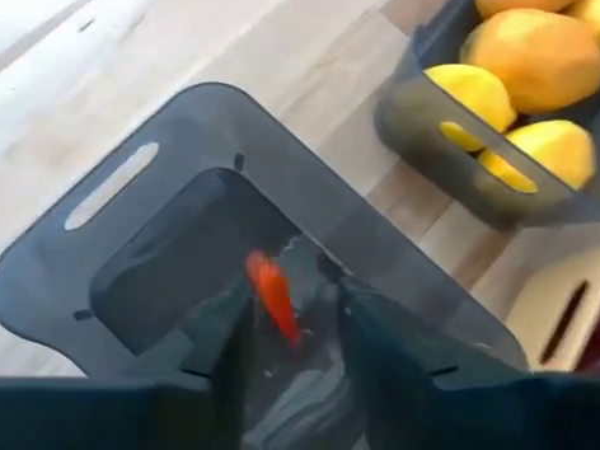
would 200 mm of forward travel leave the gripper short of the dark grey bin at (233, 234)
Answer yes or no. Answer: no
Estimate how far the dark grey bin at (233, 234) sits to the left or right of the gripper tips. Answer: That's 0.028 m left.
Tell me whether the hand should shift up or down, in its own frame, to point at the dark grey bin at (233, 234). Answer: Move the gripper down.
